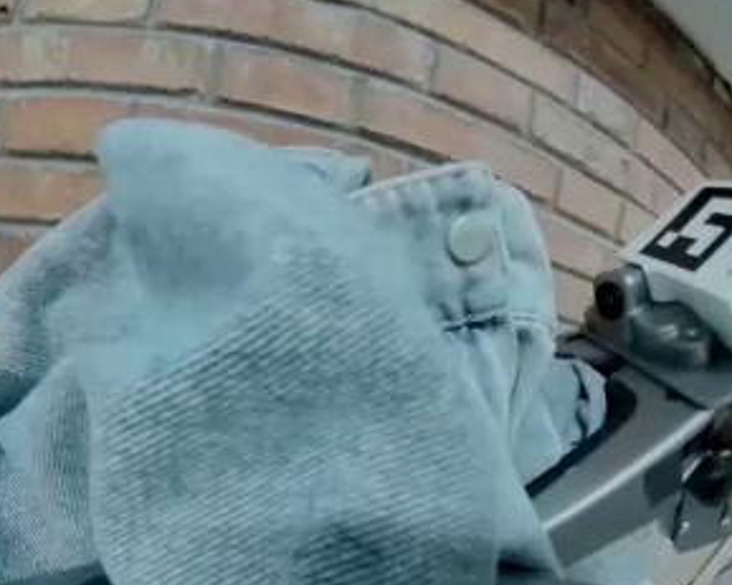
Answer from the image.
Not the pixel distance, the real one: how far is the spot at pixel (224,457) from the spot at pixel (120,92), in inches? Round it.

About 13 inches.

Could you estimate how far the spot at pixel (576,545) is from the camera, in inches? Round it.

About 4 inches.

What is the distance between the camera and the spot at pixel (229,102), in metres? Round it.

About 0.30 metres.

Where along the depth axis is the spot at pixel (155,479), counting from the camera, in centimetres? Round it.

About 5 centimetres.

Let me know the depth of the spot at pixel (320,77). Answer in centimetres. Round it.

About 33 centimetres.

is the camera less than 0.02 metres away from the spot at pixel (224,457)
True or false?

False.

